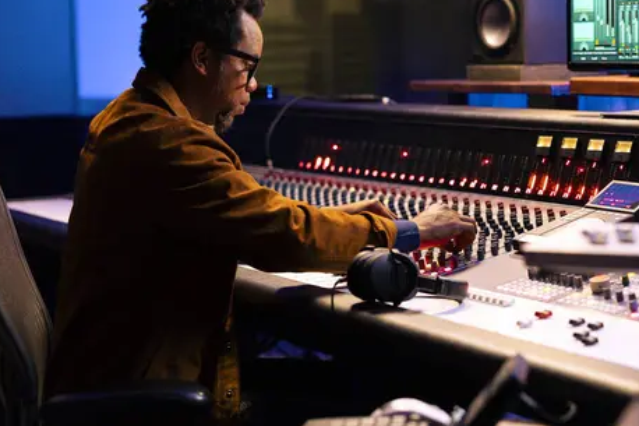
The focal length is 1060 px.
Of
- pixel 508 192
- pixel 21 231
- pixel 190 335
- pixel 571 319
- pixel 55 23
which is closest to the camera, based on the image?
pixel 571 319

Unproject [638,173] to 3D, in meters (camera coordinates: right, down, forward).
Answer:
(0.63, -0.08, 2.09)

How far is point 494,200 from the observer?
2.34 metres

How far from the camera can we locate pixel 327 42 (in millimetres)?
3866

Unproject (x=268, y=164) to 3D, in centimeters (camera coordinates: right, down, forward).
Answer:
(-14, -14, 299)

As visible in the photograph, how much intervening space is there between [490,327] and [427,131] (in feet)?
3.49

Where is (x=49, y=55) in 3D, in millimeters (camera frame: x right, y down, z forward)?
(-981, -573, 3864)

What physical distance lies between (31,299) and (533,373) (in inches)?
39.3

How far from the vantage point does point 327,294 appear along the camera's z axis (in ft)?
6.06

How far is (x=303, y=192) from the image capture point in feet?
8.83

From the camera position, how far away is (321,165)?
2835mm

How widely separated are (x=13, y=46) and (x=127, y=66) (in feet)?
1.38

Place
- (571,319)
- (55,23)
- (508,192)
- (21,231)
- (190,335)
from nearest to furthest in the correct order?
1. (571,319)
2. (190,335)
3. (508,192)
4. (21,231)
5. (55,23)

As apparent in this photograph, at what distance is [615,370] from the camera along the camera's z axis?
4.45 feet

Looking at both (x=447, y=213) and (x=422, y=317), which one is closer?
(x=422, y=317)

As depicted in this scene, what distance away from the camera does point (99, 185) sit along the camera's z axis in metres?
1.86

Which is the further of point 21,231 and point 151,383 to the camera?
point 21,231

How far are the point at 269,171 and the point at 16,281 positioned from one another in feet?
3.67

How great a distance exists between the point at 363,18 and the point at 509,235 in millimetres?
2013

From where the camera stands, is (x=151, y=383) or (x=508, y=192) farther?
(x=508, y=192)

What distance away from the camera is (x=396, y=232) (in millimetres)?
1927

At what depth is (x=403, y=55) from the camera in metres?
3.93

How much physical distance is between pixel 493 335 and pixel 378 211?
2.06 ft
